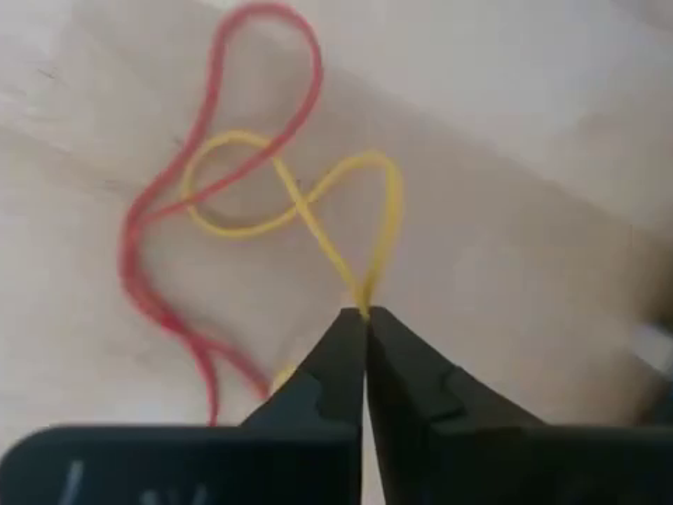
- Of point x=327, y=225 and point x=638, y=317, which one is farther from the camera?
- point x=638, y=317
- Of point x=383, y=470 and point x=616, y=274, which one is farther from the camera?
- point x=616, y=274
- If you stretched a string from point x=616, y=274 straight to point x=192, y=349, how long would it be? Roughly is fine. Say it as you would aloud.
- one hundred thirty millimetres
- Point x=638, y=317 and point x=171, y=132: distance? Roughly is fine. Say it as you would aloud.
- one hundred fifty-one millimetres
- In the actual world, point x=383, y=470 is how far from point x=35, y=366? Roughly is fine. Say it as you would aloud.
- one hundred five millimetres
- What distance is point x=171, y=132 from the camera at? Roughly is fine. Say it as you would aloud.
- one hundred twelve millimetres
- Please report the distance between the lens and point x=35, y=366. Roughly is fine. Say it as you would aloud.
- one hundred twenty-six millimetres
